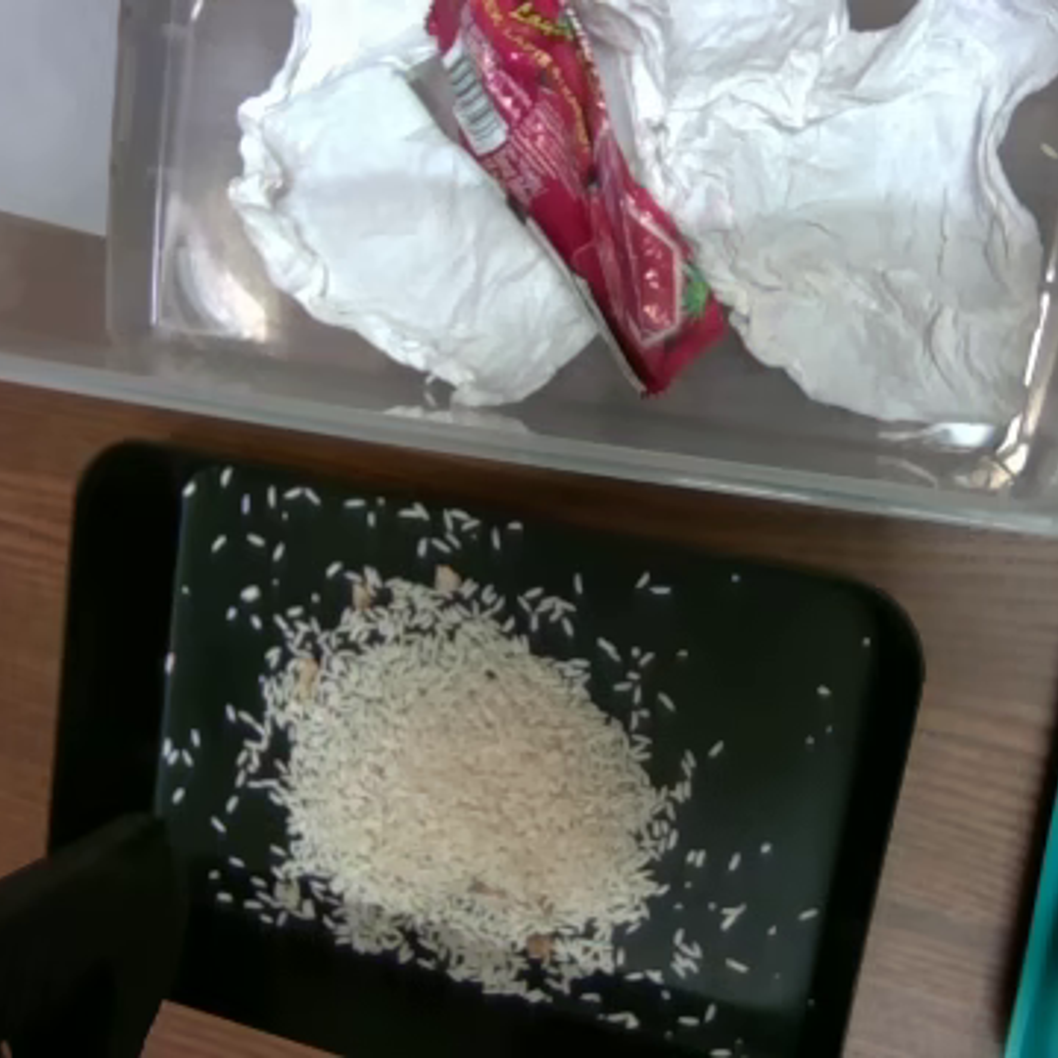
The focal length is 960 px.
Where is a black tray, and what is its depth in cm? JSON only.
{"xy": [780, 633], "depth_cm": 30.3}
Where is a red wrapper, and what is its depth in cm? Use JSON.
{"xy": [527, 86], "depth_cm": 26.9}
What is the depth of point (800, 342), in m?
0.278
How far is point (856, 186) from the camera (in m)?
0.267
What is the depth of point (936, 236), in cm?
26.3
